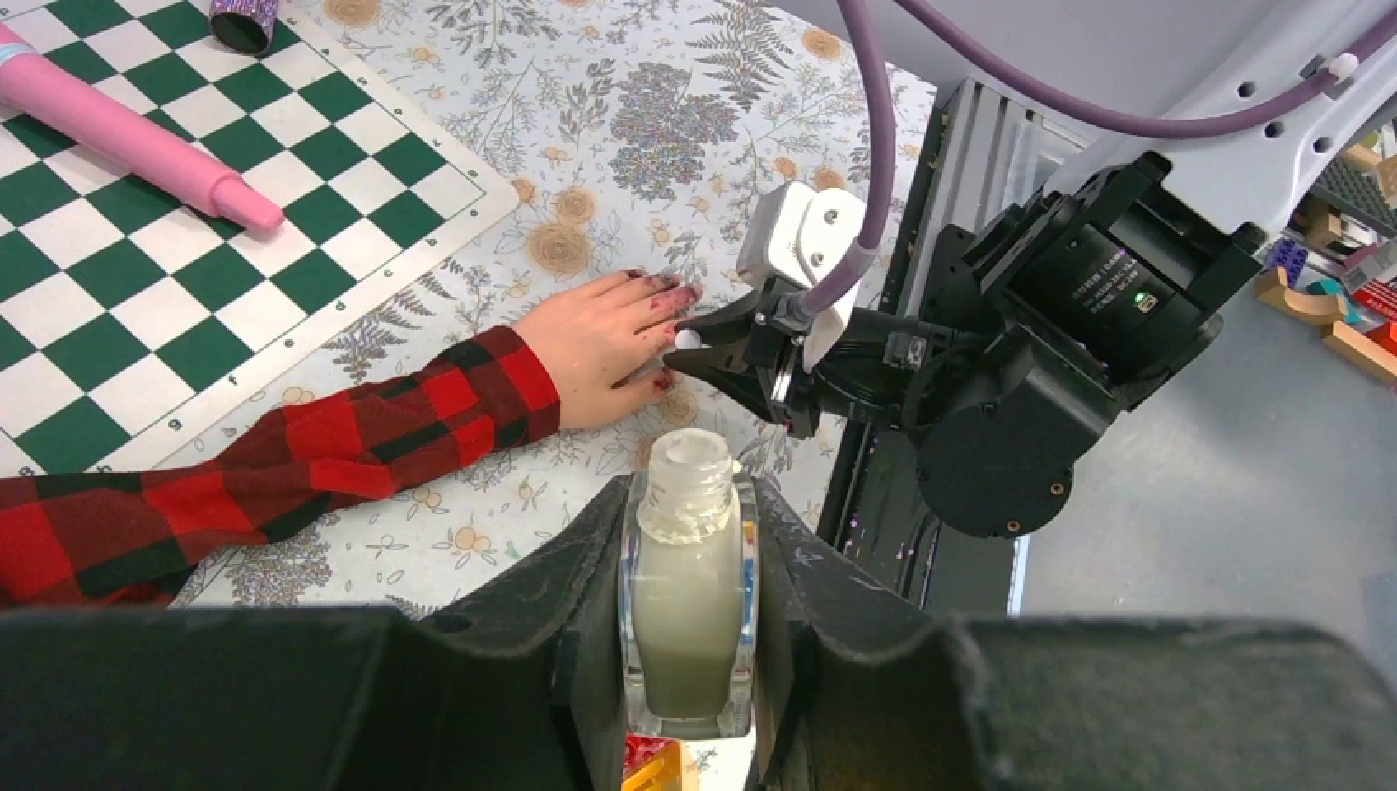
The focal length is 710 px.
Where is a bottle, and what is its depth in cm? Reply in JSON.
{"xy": [691, 510], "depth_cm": 10.5}
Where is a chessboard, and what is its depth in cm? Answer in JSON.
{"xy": [167, 308], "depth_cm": 41.2}
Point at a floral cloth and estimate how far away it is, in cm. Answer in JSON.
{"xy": [648, 107], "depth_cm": 58.3}
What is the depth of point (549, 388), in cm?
40.5
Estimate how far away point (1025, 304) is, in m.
0.312
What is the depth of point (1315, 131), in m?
0.263
